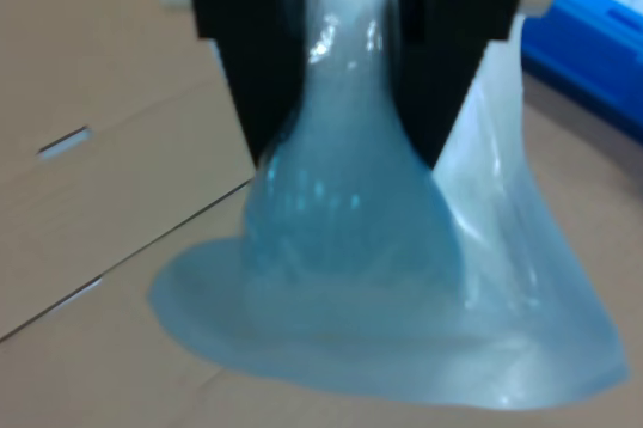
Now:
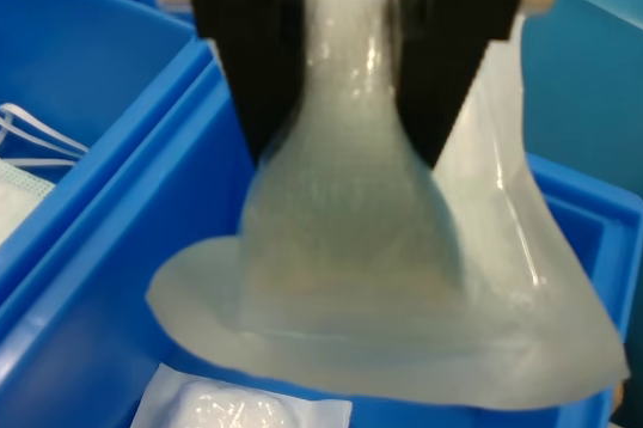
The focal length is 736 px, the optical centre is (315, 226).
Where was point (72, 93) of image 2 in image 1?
out of view
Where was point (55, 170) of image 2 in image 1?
out of view
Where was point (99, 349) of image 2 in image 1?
out of view
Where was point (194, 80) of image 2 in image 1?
out of view
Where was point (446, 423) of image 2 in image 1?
out of view
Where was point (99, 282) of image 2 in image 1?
out of view
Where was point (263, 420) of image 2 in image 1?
out of view
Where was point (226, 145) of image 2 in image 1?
out of view
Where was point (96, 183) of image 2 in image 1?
out of view
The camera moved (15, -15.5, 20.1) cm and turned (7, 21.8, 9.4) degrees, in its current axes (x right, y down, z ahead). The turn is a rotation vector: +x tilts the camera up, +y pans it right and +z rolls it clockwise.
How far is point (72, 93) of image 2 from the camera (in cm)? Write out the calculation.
Match in image 1: out of view, so can't triangulate
Depth ≈ 30.6 cm
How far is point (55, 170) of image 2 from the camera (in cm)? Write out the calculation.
Match in image 1: out of view, so can't triangulate
Depth ≈ 34.1 cm
